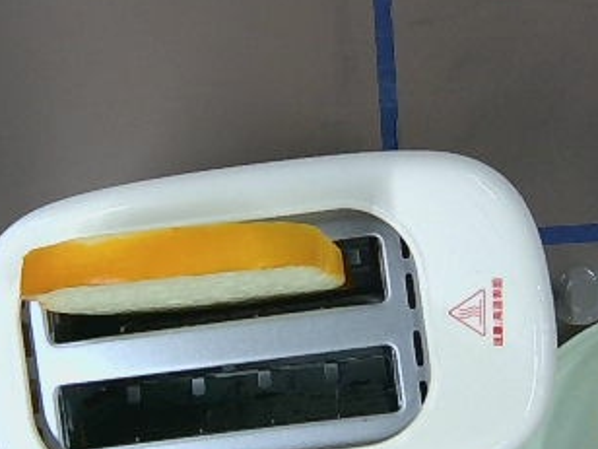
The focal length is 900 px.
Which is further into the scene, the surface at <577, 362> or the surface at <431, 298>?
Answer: the surface at <577, 362>
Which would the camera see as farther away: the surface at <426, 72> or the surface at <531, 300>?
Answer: the surface at <426, 72>
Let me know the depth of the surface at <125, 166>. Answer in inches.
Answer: about 19.8 inches
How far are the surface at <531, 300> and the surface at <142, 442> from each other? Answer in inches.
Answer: about 6.3 inches
